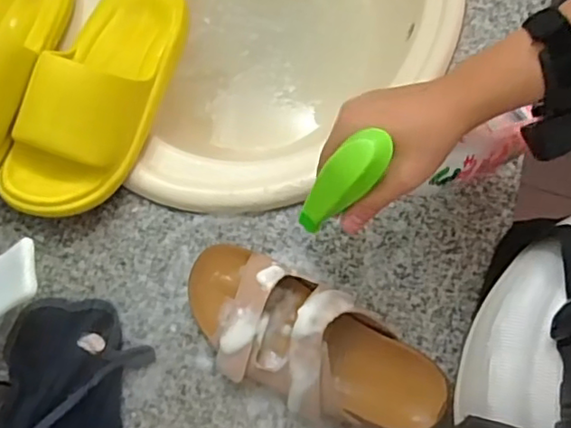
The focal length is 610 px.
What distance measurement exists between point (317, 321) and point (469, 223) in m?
0.202

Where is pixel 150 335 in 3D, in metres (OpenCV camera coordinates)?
(-0.127, 0.114, 0.569)

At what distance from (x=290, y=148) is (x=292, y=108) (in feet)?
0.175

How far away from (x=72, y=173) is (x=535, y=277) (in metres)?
0.406

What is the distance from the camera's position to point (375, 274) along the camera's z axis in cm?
58.8

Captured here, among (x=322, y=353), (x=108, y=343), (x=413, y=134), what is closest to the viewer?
(x=413, y=134)

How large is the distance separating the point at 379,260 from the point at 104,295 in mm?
267

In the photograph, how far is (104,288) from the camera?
583mm

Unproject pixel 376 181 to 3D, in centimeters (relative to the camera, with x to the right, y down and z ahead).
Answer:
(6.5, -2.3, 43.7)

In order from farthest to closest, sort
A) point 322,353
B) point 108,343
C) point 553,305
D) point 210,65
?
point 210,65 > point 108,343 > point 322,353 > point 553,305

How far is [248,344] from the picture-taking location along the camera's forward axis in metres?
0.529

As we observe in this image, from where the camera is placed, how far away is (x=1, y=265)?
0.518 metres

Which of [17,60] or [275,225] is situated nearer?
[17,60]

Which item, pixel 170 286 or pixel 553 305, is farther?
pixel 170 286

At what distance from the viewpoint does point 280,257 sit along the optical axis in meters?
0.593

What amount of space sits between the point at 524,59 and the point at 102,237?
40.9cm

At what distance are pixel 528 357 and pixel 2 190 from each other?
46.4 cm

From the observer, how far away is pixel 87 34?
1.979 feet

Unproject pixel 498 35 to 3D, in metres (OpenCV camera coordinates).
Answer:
(0.231, -0.193, 0.666)

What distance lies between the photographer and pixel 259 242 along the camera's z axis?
23.55 inches

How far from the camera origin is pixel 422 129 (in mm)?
430

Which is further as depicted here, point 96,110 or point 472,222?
point 472,222

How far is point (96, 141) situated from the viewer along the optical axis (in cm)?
55.0
